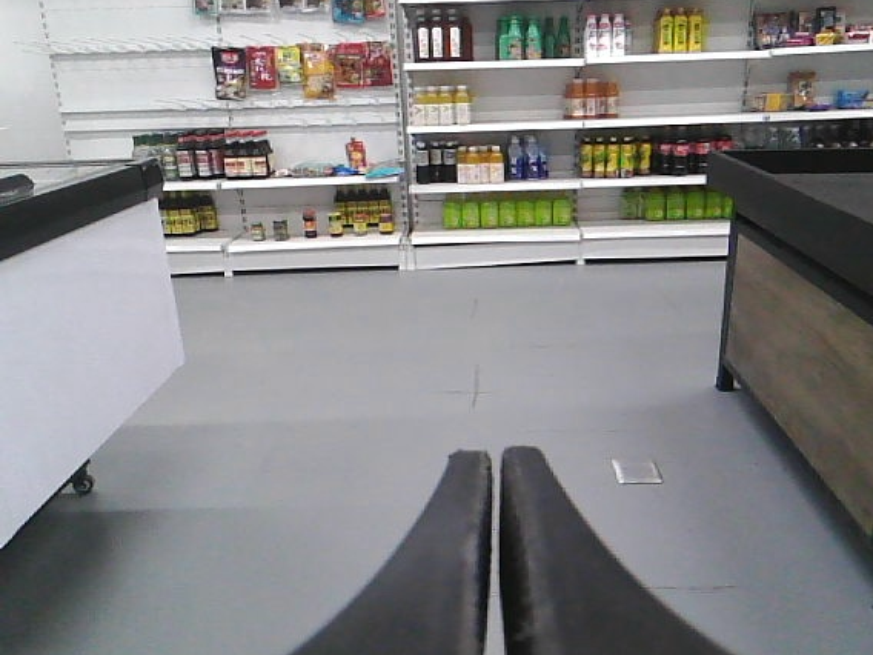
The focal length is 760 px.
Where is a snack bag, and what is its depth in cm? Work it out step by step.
Position in the image: (226, 59)
Endpoints: (229, 48), (229, 99)
Size in the image = 99 − 48 = 51 px
True size ≈ 25.0 cm
Depth = focal length × true size / size in the image = 760 × 25.0 / 51 = 372.5 cm
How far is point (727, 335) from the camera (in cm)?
233.1
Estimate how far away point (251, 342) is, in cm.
301.4
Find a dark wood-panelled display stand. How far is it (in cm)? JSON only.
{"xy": [852, 328], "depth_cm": 152.0}
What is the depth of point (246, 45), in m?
3.96
